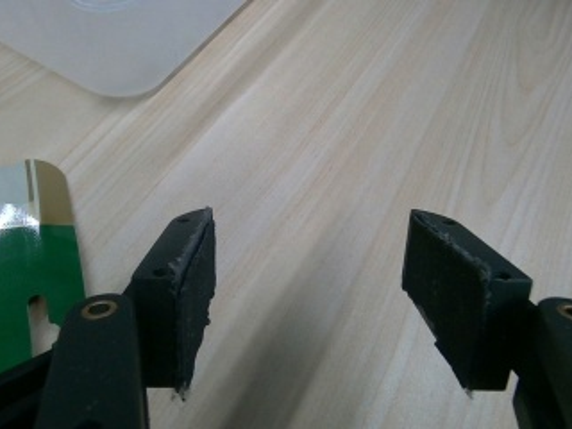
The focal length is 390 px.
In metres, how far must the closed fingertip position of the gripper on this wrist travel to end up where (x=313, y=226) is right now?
0.04

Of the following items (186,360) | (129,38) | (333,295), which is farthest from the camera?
(129,38)

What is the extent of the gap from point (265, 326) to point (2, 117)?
0.447 ft

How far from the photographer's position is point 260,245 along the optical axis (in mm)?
146

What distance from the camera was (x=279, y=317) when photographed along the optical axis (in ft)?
0.44

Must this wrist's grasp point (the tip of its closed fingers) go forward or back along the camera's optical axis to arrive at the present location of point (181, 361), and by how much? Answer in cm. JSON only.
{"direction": "back", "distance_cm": 4.5}

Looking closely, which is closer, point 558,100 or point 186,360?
point 186,360

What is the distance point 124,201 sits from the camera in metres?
0.15

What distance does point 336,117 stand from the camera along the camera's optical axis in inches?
7.13

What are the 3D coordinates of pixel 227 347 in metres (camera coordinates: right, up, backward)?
(-0.019, -0.044, -0.127)

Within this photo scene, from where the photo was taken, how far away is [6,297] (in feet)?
0.38

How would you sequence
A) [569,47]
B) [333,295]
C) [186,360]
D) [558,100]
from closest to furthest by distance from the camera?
[186,360], [333,295], [558,100], [569,47]

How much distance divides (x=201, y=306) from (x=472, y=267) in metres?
0.06

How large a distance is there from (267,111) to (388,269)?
3.43 inches

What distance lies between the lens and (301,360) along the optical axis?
129mm

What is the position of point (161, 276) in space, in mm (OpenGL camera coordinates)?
(-22, -11, -67)

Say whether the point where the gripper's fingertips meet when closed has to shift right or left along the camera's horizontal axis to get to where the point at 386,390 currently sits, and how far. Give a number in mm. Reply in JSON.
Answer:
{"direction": "right", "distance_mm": 26}

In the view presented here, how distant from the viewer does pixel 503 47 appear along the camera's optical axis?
0.733ft

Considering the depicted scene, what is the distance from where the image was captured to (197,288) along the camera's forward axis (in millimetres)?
79

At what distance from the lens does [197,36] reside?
0.614ft

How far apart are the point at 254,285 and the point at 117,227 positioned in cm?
5.5

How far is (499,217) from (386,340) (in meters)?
0.08

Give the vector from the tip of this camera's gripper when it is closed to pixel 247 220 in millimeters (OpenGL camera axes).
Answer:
(-22, 5, -36)

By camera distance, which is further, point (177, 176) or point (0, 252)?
point (177, 176)

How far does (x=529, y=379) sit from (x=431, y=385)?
7.0 cm

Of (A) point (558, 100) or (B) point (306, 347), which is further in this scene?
(A) point (558, 100)

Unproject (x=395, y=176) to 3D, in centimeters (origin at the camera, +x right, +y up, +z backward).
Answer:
(4.8, 1.7, -17.0)
